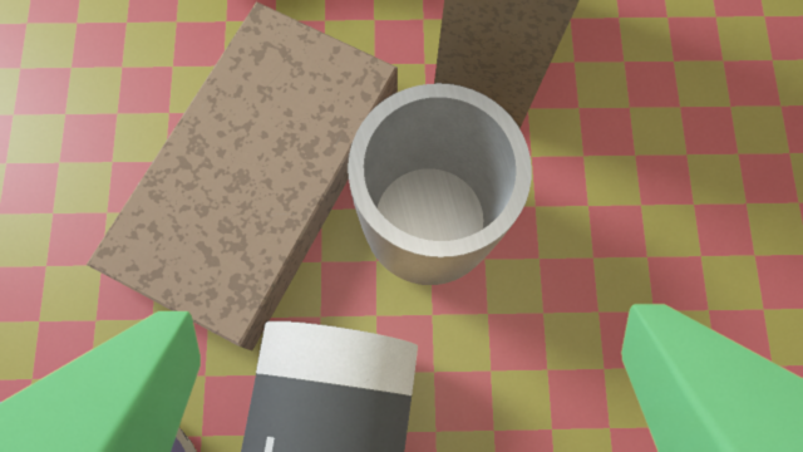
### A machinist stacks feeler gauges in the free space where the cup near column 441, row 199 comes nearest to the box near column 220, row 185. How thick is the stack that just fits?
Roughly 0.4 inches.

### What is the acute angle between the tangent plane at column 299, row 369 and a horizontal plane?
Roughly 20 degrees.

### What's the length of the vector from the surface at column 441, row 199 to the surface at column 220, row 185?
Roughly 3.1 inches.

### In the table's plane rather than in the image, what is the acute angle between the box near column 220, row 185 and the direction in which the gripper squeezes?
Roughly 62 degrees.

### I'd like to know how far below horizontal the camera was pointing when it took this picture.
Roughly 75 degrees.

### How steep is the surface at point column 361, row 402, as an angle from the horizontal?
Roughly 25 degrees.

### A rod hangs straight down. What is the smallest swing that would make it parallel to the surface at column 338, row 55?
Roughly 90 degrees.

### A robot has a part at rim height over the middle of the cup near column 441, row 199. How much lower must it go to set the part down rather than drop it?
Roughly 2.2 inches.

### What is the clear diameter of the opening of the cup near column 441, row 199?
Roughly 1.7 inches.

